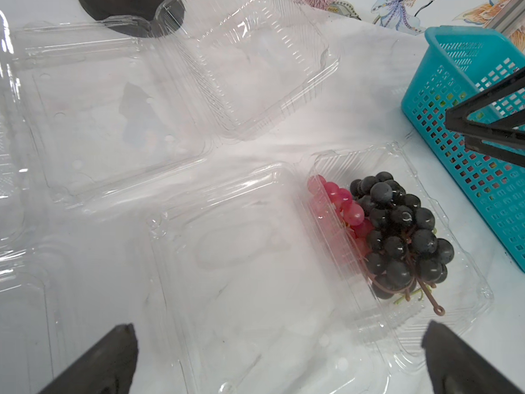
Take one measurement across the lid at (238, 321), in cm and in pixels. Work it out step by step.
True size ≈ 15.1 cm
Edge pixels: (173, 344), (348, 283)
Size in pixels = √((348 − 173)² + (344 − 283)²) = 185 px
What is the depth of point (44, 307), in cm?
18.2
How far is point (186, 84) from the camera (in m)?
0.32
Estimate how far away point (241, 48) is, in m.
0.38
